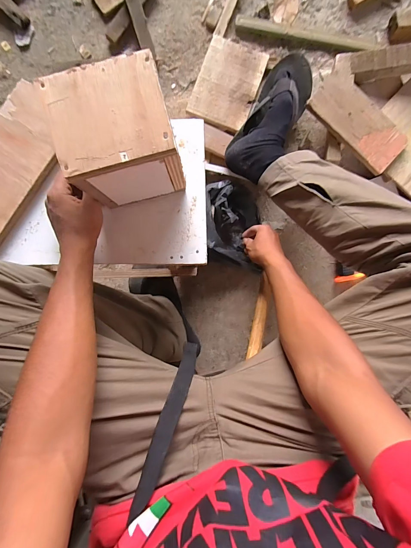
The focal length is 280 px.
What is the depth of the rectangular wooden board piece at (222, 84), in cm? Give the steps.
Endpoints: (241, 44), (210, 125)
Physical span ≈ 20.5 cm
Span in the image = √((241 - 210)² + (125 - 44)²) = 87 px
Depth = focal length × physical span / span in the image = 280 × 20.5 / 87 = 66.0 cm
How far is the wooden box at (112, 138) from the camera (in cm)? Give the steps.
Endpoints: (90, 63), (127, 204)
Physical span ≈ 18.5 cm
Span in the image = √((127 - 90)² + (204 - 63)²) = 146 px
Depth = focal length × physical span / span in the image = 280 × 18.5 / 146 = 35.5 cm
